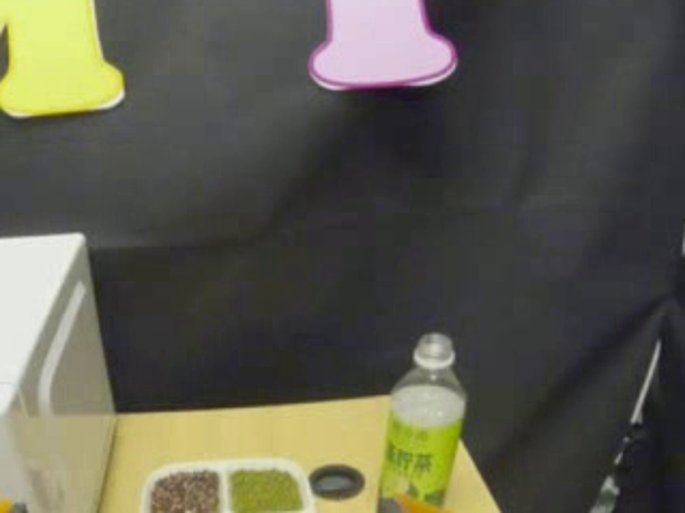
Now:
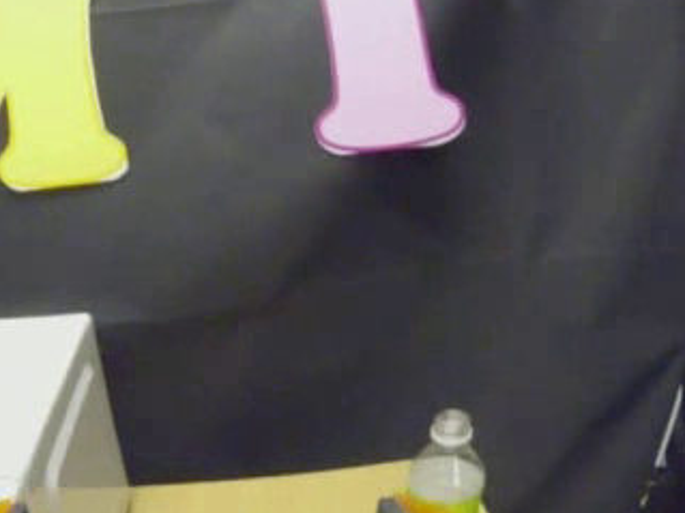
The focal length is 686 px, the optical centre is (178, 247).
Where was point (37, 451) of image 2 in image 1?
[29, 364]
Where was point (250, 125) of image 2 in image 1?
[245, 58]
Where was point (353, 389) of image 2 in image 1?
[339, 320]
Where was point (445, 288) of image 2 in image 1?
[431, 228]
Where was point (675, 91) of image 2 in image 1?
[664, 49]
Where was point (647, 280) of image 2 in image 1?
[630, 232]
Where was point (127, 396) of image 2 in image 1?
[118, 321]
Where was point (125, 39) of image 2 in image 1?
out of view
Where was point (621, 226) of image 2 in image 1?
[606, 177]
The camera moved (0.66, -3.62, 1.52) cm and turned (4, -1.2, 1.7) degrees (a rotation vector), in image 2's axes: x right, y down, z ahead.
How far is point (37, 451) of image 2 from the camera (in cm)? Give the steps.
In image 1: (29, 364)
Lens distortion: too large to triangulate
Depth by eye ≈ 44.2 cm
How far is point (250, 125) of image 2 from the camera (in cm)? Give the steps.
In image 1: (245, 58)
Lens distortion: too large to triangulate
Depth by eye ≈ 76.2 cm
